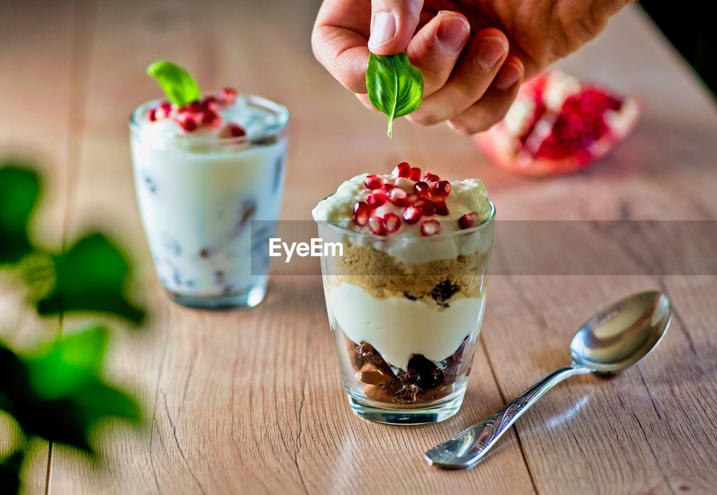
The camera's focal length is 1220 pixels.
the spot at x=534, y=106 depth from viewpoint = 72.6 cm
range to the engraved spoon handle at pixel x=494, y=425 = 47.9 cm
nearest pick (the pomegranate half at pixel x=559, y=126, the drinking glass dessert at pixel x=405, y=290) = The drinking glass dessert
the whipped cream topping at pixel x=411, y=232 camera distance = 45.8 cm
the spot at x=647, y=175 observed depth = 73.5 cm
